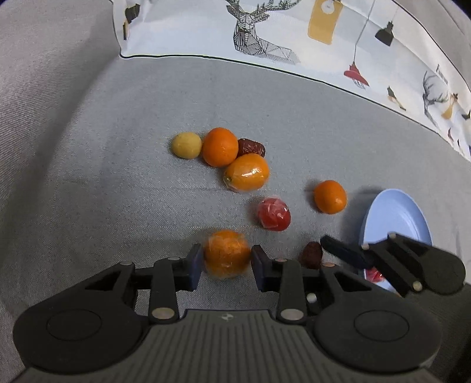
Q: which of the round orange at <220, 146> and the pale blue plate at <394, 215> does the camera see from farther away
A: The pale blue plate.
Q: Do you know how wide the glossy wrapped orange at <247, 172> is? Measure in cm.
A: 4.5 cm.
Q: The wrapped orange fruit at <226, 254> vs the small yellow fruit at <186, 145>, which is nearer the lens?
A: The wrapped orange fruit.
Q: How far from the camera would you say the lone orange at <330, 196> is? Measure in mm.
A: 219 mm.
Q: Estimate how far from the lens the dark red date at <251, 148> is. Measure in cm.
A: 22.1 cm.
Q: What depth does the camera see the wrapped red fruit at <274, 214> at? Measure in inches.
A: 7.6 in.
